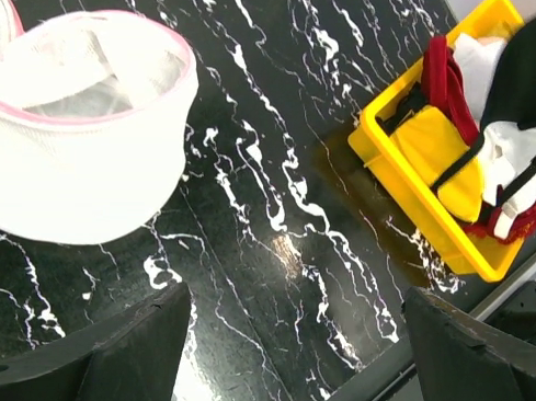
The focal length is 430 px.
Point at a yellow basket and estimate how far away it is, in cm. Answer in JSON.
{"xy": [469, 254], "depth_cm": 47.1}
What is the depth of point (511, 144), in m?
0.456
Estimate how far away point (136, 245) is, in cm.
37.2
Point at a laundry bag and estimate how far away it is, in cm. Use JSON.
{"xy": [69, 121], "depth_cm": 24.9}
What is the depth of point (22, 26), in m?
0.356
